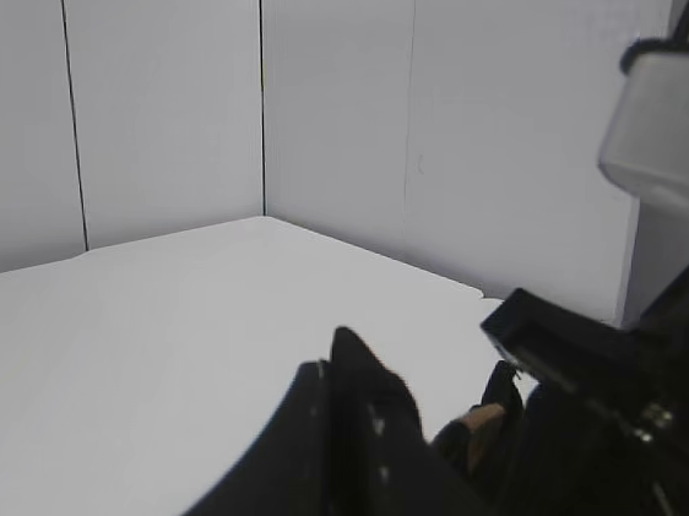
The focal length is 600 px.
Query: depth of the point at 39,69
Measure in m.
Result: I'd estimate 0.836 m.
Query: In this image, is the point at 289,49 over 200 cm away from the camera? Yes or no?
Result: No
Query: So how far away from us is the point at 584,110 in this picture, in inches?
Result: 28.0 in.
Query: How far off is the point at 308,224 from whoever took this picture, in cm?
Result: Approximately 110.5 cm.
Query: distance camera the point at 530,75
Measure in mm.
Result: Around 748 mm.
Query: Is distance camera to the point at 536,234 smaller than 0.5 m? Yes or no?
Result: No
